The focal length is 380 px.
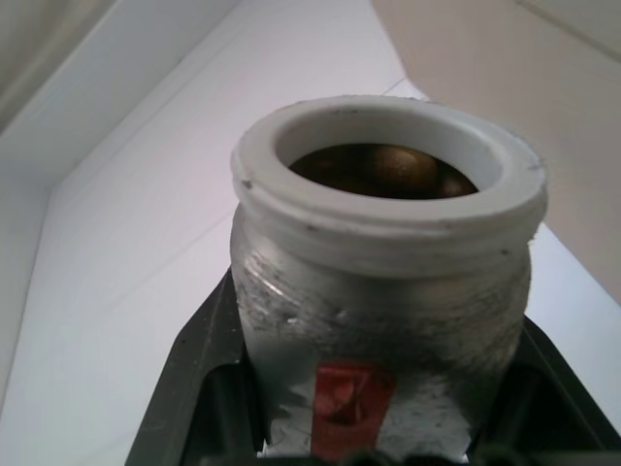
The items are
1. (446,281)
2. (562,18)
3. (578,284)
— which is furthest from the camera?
(578,284)

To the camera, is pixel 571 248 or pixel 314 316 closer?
pixel 314 316

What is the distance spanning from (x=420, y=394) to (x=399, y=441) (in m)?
0.011

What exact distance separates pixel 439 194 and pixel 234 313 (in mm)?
42

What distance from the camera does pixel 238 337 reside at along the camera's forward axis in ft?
0.212

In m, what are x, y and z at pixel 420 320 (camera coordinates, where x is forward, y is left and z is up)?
(0.053, -0.015, -0.012)

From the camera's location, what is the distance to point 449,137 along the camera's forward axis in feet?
0.199

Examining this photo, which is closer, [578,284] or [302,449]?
[302,449]

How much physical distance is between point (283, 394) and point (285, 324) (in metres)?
0.014

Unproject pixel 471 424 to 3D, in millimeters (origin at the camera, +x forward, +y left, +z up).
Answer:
(64, -27, -32)

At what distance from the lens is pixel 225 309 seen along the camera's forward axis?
70 millimetres

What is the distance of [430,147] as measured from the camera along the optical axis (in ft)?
0.205

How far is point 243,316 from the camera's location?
6.1 cm

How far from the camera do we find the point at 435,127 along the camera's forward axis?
0.061 meters

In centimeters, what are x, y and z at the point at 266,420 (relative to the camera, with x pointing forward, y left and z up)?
(6.7, 0.8, -3.3)

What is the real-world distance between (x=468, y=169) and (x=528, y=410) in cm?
4.1

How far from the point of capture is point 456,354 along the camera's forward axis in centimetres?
5.6

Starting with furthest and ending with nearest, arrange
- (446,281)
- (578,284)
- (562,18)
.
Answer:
(578,284) > (562,18) > (446,281)

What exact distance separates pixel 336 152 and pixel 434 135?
1.6 centimetres

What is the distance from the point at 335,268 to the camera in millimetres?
51

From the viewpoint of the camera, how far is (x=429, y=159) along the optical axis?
0.063 metres

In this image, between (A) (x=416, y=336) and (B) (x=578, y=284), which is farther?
(B) (x=578, y=284)
